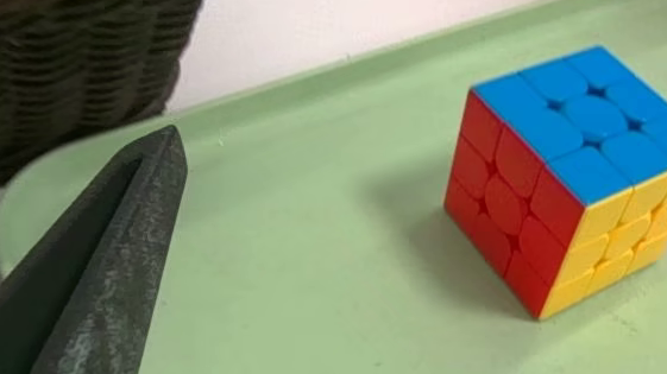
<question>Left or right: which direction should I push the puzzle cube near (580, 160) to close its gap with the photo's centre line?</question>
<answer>left</answer>
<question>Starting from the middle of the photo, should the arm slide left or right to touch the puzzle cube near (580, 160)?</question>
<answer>right</answer>
